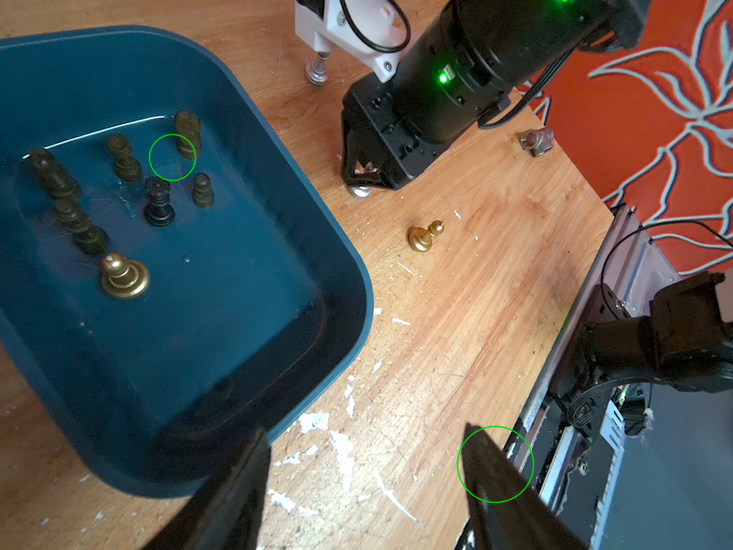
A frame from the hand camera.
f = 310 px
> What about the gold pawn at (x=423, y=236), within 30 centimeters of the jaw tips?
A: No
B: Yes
B
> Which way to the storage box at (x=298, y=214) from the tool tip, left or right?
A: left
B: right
A
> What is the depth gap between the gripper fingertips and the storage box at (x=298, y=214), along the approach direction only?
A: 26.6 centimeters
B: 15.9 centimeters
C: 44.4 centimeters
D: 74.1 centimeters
B
